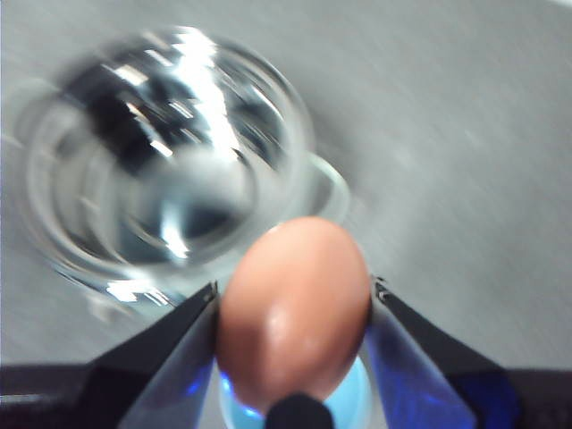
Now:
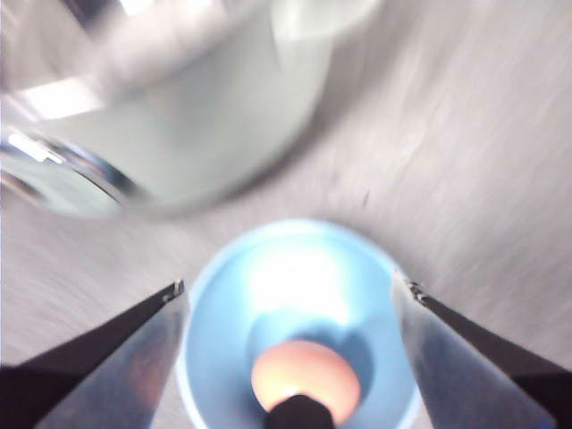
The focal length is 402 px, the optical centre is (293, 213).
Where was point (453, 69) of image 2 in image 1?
[387, 206]
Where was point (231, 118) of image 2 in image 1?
hidden
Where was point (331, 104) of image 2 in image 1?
hidden
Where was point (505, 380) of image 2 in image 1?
on the gripper
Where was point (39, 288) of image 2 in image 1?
hidden
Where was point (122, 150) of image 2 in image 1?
hidden
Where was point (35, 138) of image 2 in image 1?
[161, 295]
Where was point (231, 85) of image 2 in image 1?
hidden
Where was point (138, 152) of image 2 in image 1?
hidden
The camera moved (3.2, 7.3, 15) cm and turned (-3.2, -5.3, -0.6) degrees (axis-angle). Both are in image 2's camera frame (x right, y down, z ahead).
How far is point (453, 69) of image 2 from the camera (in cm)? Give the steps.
Same point in image 1: (387, 206)
Lens distortion: small
Corrected for the turn = (387, 206) rotated by (3.2, 5.3, 0.6) degrees = (428, 184)
Parallax in y = 184 − 69 = 115 px
Pixels from centre = 184 − 213 = -29 px
Depth = (focal length × move down − pixels from centre × move ahead) ÷ parallax = (402 × 7.3 − (-29) × 15) ÷ 115 = (2934.6 − (-435)) ÷ 115 = 3369.6 ÷ 115 = 29.3 cm
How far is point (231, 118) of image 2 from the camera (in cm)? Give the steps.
Same point in image 1: hidden, so can't triangulate
Estimated depth ≈ 19.2 cm
